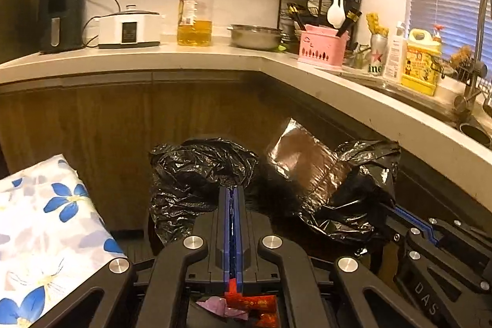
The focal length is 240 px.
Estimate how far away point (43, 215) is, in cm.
25.4
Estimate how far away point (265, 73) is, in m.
0.71
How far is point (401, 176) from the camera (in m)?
0.31
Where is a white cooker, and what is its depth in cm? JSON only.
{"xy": [130, 29], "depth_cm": 78.7}
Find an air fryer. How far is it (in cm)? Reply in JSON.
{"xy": [61, 17], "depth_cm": 72.1}
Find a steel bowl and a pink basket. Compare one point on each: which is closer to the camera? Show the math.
Steel bowl: at (257, 36), depth ~ 103.6 cm
Pink basket: at (322, 47), depth ~ 70.5 cm
Comparison: 70.5 < 103.6
Closer to the camera: pink basket
